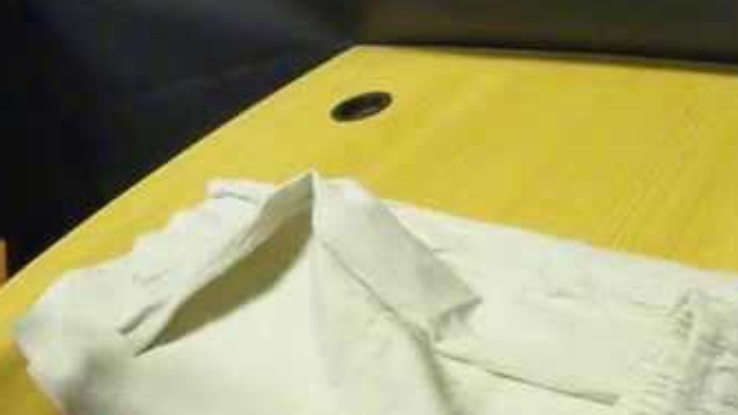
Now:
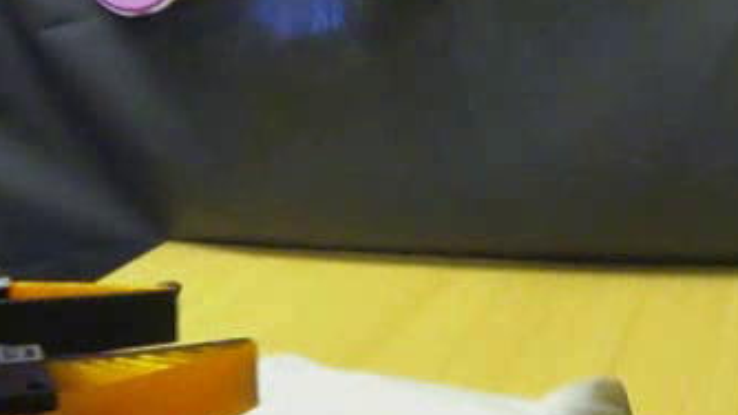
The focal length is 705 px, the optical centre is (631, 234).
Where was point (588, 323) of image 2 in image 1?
out of view
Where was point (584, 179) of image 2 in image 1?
out of view
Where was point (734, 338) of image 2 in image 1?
out of view
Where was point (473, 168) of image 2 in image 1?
out of view
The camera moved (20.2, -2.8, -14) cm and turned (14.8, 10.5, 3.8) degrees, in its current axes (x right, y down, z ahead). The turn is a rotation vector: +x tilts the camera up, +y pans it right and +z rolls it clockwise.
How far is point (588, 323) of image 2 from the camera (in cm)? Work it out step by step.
Same point in image 1: out of view, so can't triangulate
Estimated depth ≈ 57.2 cm
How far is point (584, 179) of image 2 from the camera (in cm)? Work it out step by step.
Same point in image 1: out of view, so can't triangulate
Estimated depth ≈ 64.4 cm
